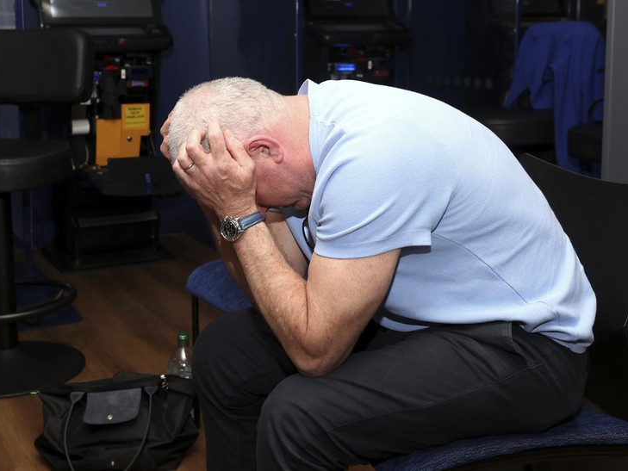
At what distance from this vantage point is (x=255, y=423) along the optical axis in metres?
1.74

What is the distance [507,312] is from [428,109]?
362mm

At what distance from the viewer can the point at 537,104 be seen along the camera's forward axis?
405 centimetres

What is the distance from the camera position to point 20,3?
11.3ft

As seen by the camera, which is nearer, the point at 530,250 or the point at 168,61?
the point at 530,250

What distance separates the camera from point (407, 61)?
4601 millimetres

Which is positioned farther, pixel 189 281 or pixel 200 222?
pixel 200 222

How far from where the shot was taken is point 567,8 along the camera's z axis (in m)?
5.32

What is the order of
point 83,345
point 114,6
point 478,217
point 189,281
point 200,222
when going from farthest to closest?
point 200,222 → point 114,6 → point 83,345 → point 189,281 → point 478,217

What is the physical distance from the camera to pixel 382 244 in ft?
4.30

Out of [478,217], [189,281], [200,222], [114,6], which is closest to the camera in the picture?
[478,217]

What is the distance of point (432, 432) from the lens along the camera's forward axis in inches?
55.2

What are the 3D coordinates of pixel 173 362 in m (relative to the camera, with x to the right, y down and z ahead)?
(-0.44, 0.39, 2.67)

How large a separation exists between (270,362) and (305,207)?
13.3 inches

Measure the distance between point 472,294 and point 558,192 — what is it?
62 cm

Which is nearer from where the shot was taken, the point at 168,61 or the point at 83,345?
the point at 83,345

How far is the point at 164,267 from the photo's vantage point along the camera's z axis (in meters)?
3.99

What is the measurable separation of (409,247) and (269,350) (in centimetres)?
44

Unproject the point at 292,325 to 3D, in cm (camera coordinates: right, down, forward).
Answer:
(-3, 14, 139)

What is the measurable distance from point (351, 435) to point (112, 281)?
2599 millimetres

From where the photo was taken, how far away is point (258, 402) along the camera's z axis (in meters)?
1.73

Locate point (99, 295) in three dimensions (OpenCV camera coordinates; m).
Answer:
(-0.90, 0.25, 3.60)

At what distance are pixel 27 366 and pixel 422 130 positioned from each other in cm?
189
